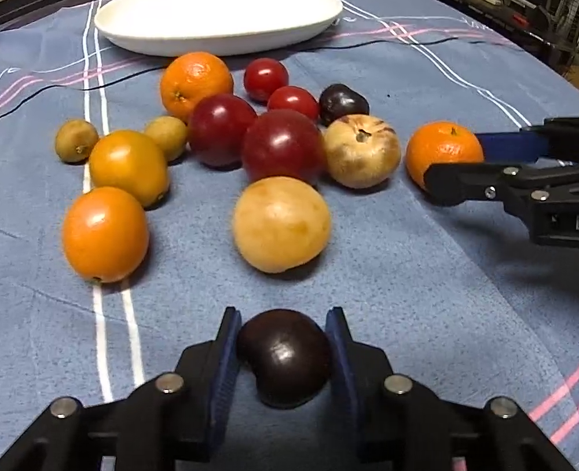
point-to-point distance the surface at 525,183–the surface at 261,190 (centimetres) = 10
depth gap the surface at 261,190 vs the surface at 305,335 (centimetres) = 3
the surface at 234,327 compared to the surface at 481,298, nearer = surface at 234,327
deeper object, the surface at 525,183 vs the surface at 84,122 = surface at 84,122
